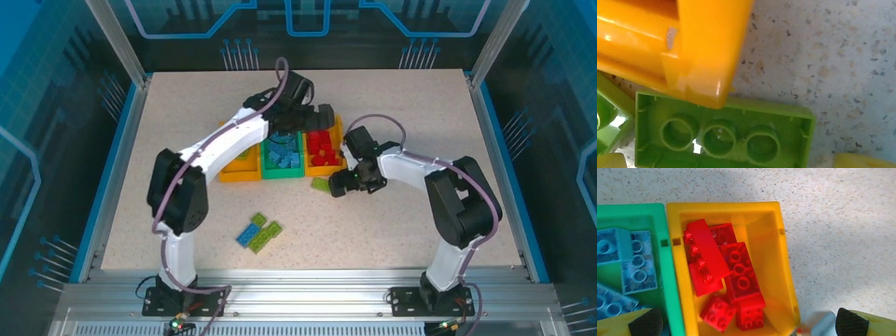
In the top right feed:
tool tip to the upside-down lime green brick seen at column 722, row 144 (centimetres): 1
